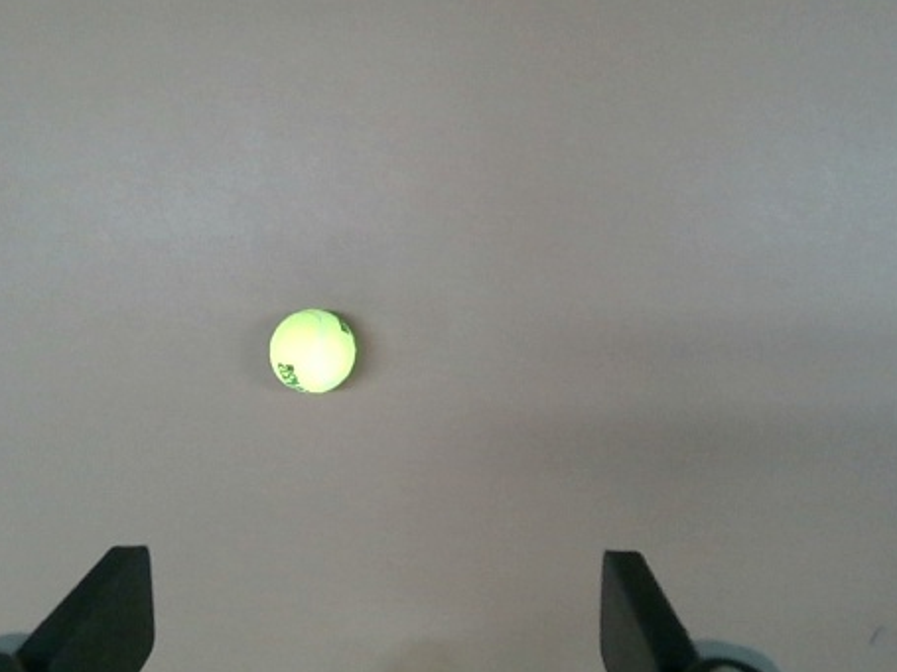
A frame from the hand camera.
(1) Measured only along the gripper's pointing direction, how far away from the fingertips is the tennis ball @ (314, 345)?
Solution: 42.9 cm.
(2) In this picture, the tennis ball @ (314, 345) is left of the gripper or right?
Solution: I'd say left.
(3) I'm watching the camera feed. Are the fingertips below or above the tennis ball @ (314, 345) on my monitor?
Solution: The fingertips appear below the tennis ball @ (314, 345) in the image.
